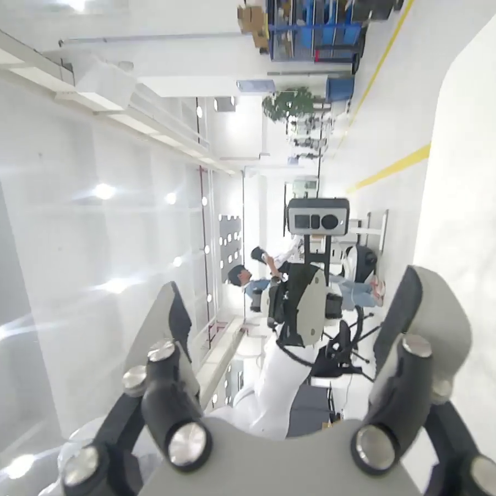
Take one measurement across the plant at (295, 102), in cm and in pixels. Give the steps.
Physical size: about 118.9 cm
Edge pixels: (263, 112), (316, 96)
Size in the image = sqrt((316 - 263)^2 + (112 - 96)^2) = 55 px
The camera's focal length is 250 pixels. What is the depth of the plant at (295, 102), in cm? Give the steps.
Distance = focal length * physical size / size in the image = 250 * 118.9 / 55 = 540.5 cm
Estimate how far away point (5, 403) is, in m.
3.44
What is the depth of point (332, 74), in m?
4.64
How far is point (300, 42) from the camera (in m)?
4.13
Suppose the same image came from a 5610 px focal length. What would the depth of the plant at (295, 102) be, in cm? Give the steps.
Distance = focal length * physical size / size in the image = 5610 * 118.9 / 55 = 12127.8 cm
